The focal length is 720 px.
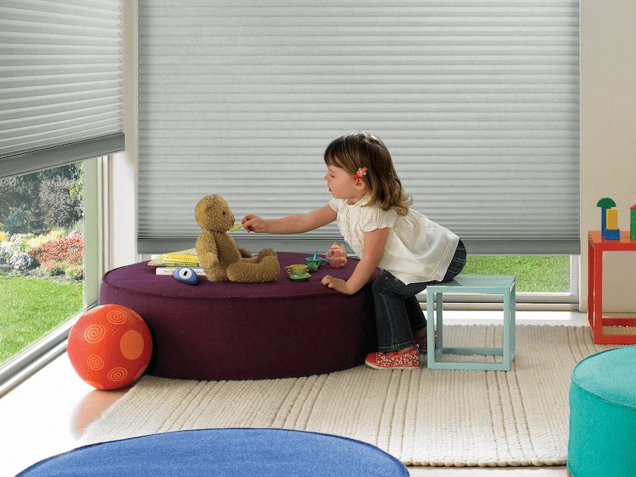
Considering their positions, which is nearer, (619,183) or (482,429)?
(482,429)

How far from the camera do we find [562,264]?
3.73m

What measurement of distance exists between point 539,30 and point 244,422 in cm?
240

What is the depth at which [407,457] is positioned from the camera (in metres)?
1.85

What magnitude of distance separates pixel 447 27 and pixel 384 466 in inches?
106

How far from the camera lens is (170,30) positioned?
352cm

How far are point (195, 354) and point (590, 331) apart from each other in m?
1.74

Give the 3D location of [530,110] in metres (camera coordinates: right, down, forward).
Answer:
(1.02, -0.62, 3.46)

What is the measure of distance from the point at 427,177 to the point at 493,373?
1.23 m

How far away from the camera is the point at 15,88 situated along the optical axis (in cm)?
246

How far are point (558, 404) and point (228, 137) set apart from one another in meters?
2.04

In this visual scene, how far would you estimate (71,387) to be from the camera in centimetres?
247

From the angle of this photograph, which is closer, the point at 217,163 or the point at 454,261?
the point at 454,261

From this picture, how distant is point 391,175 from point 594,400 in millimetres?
1220

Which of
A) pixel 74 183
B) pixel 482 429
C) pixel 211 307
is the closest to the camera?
pixel 482 429

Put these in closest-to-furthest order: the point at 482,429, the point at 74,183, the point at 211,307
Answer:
1. the point at 482,429
2. the point at 211,307
3. the point at 74,183

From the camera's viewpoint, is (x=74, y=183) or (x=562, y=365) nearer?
(x=562, y=365)

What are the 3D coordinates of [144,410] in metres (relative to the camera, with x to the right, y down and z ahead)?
(-0.54, 0.53, 2.20)

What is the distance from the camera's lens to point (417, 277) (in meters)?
2.63

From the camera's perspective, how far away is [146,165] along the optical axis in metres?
3.59

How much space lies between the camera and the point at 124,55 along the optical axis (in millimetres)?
3493

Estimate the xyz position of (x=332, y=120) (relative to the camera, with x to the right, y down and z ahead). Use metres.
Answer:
(0.07, -0.58, 3.52)

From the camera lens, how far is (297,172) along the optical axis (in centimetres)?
355
